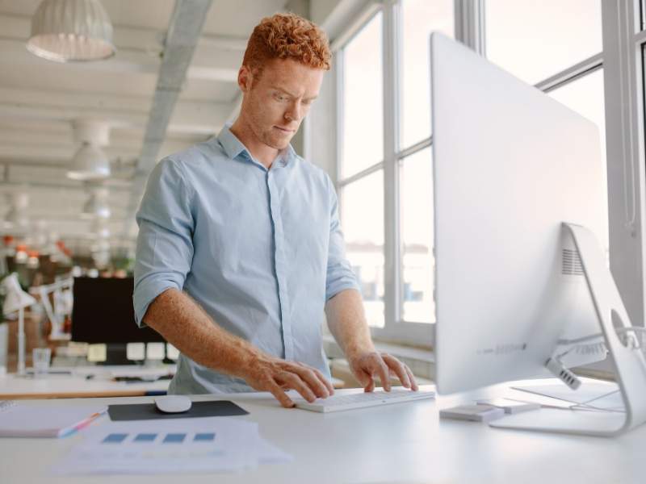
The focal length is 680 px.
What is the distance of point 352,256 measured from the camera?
5.10m

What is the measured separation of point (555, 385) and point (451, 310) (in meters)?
0.74

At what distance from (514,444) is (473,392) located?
0.56 metres

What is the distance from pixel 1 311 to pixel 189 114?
4.04 meters

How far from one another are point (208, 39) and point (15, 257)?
26.6 meters

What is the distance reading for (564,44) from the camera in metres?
2.62

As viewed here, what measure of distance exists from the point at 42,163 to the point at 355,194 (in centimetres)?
871

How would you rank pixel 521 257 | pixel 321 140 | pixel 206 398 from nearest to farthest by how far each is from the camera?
pixel 521 257, pixel 206 398, pixel 321 140

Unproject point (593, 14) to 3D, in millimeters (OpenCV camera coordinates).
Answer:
(961, -811, 2412)

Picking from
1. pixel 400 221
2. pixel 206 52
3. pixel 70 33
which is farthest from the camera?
pixel 206 52

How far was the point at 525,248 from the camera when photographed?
1016 mm

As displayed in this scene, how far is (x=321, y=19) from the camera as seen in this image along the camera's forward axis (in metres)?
5.07

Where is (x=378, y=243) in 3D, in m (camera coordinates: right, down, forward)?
(0.38, 0.01, 4.61)

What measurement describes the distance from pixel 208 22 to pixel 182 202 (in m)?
5.01

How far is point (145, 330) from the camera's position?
3.67 m

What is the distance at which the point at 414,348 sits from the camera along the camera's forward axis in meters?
3.97

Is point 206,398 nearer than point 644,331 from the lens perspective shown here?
No

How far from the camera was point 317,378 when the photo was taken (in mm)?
1183

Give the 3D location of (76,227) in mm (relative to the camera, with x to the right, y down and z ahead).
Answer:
(-7484, -429, 20578)

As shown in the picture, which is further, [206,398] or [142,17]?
[142,17]

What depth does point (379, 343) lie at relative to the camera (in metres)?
4.38

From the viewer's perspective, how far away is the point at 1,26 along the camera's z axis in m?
6.16

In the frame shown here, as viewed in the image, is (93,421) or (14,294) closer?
(93,421)
